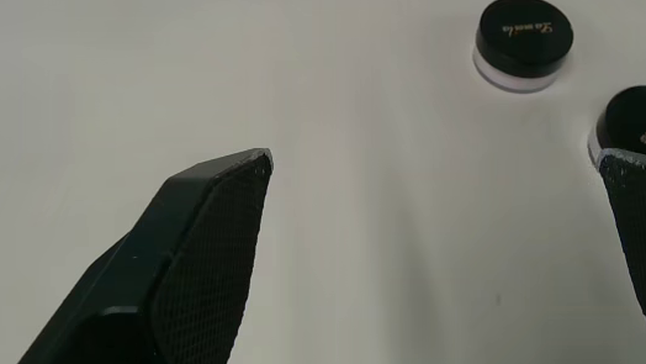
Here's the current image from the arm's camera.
1. Find the true width of the compact located at column 527, row 36.
(A) 0.049 metres
(B) 0.215 metres
(C) 0.102 metres
A
2. For this image, determine the depth of the compact located at column 527, row 36.
(A) 0.262 metres
(B) 0.165 metres
A
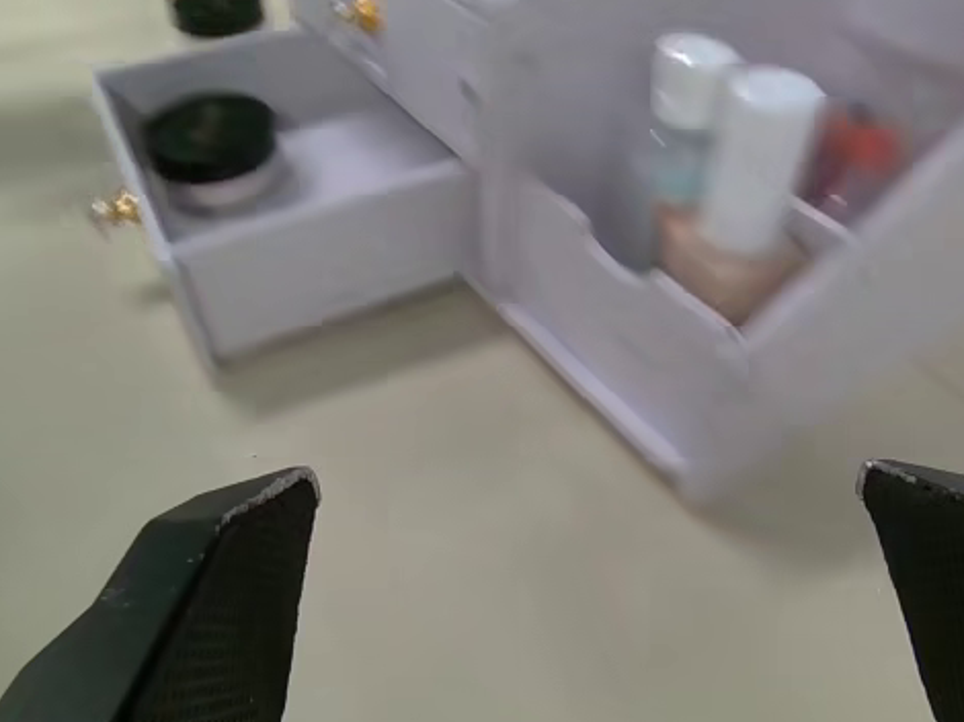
3. For this image, determine the depth of the gold knob located at column 362, row 13.
(A) 0.288 metres
(B) 0.203 metres
(C) 0.143 metres
(D) 0.408 metres
A
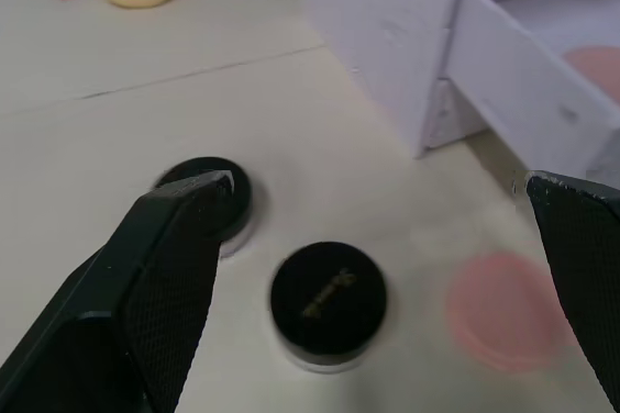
4. For this image, determine the depth of the compact located at column 329, row 296.
(A) 0.113 metres
(B) 0.068 metres
(C) 0.189 metres
(D) 0.316 metres
C
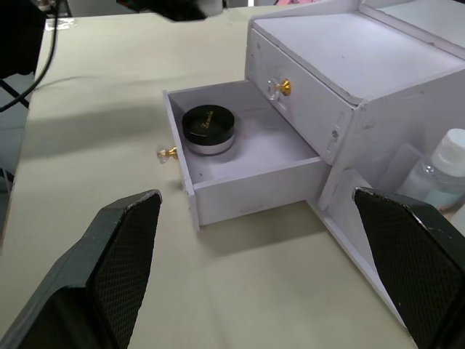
5. For this image, determine the depth of the compact located at column 207, row 123.
(A) 0.151 metres
(B) 0.281 metres
B
